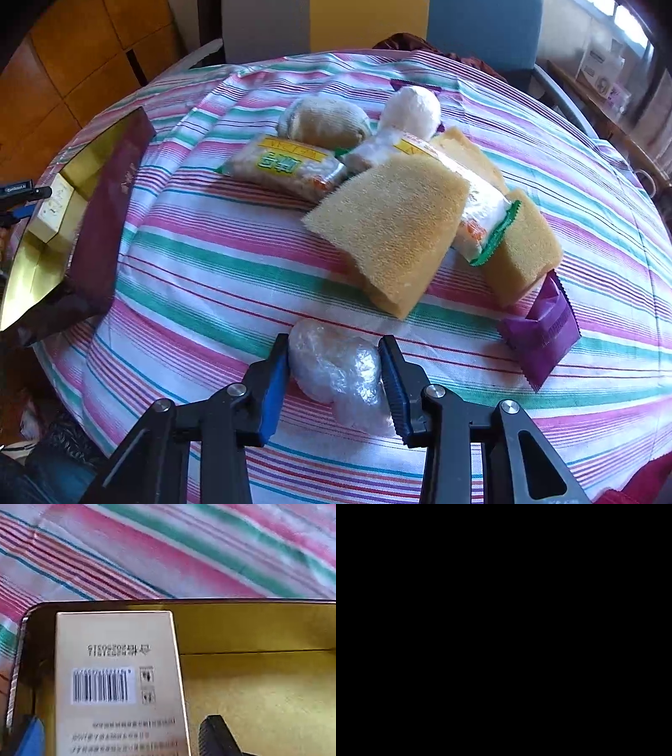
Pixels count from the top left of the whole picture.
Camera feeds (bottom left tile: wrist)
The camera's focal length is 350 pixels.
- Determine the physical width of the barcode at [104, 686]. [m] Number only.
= 0.014
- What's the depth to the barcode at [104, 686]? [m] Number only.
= 0.135
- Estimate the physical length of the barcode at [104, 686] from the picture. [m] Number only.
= 0.024
